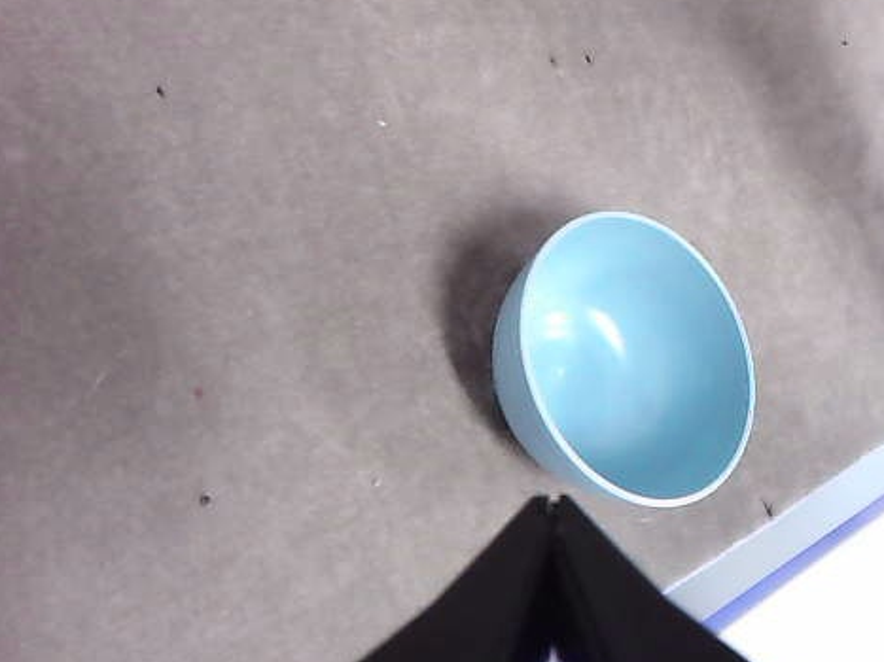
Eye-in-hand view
(1) Tell me how much farther the gripper must advance to line up with the blue bowl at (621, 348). A rough figure will do. Write numbers in words.
Solution: Two hundred sixty-three millimetres.
(2) How big is the sideways gap from the hand to the blue bowl, and which way? A rough figure will do. Write numbers in words.
Solution: Right by thirty-two millimetres.
